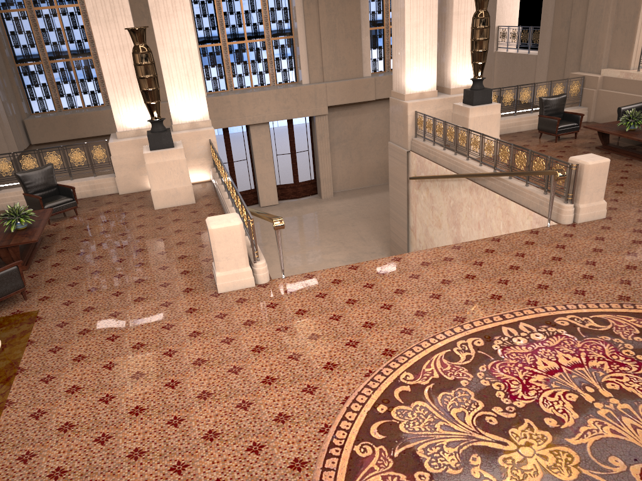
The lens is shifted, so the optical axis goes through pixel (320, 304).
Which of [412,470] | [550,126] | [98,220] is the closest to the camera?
[412,470]

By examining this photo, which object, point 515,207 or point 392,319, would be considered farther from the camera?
point 515,207

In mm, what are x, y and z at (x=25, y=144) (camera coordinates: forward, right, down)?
(15329, -8204, -4413)

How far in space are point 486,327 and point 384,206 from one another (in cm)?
1273

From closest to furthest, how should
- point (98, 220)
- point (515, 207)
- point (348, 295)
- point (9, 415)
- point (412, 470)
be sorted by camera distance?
point (412, 470)
point (9, 415)
point (348, 295)
point (515, 207)
point (98, 220)

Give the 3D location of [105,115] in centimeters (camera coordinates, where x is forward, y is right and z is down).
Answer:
(1589, -621, -542)

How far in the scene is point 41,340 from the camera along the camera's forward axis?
5836 millimetres

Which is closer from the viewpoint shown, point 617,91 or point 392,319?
point 392,319

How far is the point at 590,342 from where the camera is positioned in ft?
16.5

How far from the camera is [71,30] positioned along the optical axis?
51.0 feet

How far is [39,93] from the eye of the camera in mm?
15996

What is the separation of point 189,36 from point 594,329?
8493mm

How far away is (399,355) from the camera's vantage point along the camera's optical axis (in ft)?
16.7

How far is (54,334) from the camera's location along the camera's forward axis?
5.93m

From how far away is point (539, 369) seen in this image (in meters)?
4.72

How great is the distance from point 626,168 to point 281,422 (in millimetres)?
8165

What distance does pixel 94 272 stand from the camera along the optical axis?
731 centimetres

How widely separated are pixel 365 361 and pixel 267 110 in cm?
1376

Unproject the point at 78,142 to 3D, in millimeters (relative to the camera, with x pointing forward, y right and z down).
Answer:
(16525, -7268, -4832)

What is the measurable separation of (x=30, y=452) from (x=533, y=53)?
15672 mm

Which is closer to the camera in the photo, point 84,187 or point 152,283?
point 152,283

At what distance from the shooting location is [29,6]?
591 inches

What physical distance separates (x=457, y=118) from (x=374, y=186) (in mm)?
8909
